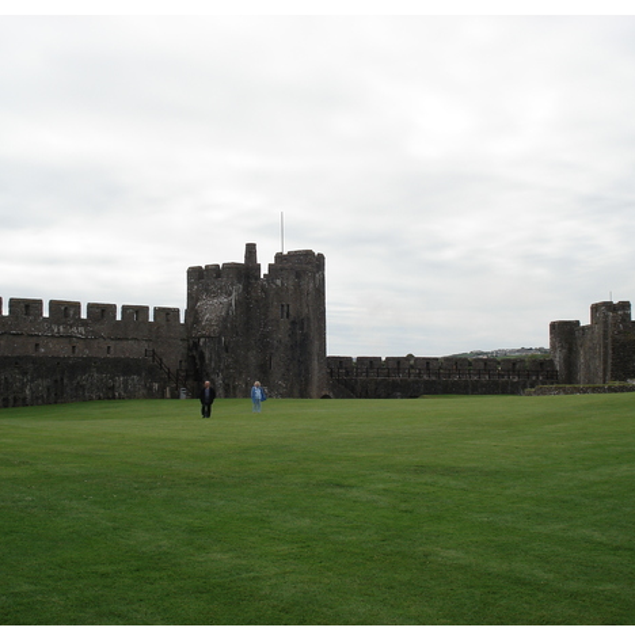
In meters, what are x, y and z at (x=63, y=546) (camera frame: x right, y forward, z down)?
(-2.47, 7.06, 2.22)

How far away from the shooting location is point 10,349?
29092 mm

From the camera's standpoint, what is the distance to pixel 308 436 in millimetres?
14240

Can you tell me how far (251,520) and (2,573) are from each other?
2.58 meters

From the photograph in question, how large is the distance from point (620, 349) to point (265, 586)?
1248 inches

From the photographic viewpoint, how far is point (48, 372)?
28741 millimetres

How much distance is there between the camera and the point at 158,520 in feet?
26.2

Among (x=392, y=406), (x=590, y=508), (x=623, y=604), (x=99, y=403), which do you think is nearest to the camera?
(x=623, y=604)

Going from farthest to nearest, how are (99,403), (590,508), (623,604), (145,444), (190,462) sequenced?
(99,403) → (145,444) → (190,462) → (590,508) → (623,604)

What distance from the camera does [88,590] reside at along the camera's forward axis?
19.5 ft

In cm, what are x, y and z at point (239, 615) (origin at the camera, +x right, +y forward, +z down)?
(-59, 554, 226)

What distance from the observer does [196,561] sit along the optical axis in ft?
21.9

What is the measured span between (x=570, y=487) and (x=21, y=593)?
6495 millimetres

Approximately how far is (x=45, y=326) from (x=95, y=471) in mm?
22229

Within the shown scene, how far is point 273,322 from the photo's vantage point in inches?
1531

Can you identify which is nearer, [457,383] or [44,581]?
[44,581]

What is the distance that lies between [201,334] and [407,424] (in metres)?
23.0

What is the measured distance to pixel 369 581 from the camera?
620 cm

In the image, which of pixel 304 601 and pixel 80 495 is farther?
pixel 80 495

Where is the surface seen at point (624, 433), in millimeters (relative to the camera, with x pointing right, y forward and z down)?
(5486, 13096, 2073)

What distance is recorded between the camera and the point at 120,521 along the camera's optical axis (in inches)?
310

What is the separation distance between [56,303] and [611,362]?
25325mm
